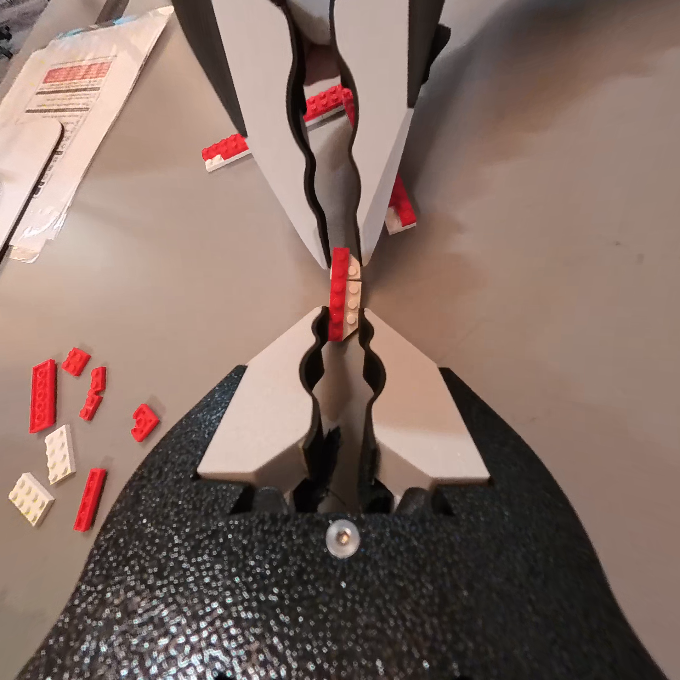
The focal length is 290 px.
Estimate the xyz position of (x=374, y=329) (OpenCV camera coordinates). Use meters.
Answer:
(0.014, -0.004, 0.115)

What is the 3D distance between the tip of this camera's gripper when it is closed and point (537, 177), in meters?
0.128

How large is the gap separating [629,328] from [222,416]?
0.545ft

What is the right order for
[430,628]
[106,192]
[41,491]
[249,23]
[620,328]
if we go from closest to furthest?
[430,628], [249,23], [620,328], [41,491], [106,192]

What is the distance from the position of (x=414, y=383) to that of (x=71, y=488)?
221 millimetres

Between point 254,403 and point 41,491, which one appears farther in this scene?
point 41,491

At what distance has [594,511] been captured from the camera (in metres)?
0.111

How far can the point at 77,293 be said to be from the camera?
0.224m

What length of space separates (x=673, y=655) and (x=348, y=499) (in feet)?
0.387

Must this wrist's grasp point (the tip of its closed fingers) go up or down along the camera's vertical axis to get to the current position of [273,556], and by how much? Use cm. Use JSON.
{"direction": "down", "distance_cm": 5.1}

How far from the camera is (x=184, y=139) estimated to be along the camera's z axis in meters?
0.243

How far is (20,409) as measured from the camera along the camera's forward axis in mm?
205

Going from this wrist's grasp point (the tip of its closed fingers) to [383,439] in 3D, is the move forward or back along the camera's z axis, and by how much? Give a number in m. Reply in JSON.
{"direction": "back", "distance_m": 0.081}

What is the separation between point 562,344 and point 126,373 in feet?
0.824

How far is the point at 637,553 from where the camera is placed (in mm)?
104

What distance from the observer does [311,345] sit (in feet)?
0.344

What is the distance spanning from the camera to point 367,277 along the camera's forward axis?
0.163 m

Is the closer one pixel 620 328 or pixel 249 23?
pixel 249 23

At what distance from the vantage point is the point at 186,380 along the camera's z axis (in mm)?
176

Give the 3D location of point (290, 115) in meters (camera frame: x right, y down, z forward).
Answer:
(-0.019, -0.087, 0.111)

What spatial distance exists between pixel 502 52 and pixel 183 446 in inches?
10.80

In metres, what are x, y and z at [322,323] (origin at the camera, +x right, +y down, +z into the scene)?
(-0.008, -0.007, 0.125)

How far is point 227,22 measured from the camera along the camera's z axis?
99 mm

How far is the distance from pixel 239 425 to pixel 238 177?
0.674ft

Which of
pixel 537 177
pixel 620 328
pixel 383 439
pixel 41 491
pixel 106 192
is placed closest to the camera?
pixel 383 439

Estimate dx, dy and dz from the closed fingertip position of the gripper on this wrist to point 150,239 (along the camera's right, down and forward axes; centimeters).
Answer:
(-14.6, -6.2, 6.7)

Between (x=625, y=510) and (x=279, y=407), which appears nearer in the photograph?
(x=279, y=407)
